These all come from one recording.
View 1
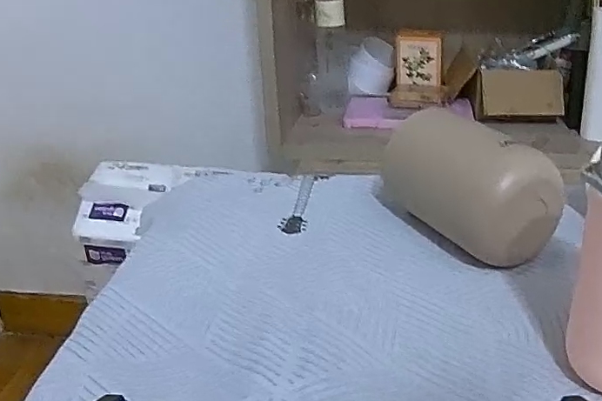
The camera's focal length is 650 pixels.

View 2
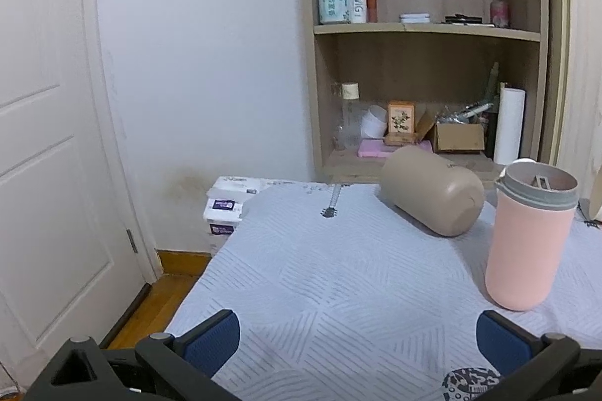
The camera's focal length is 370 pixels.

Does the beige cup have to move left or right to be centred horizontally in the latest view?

Left

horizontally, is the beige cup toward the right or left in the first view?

Right

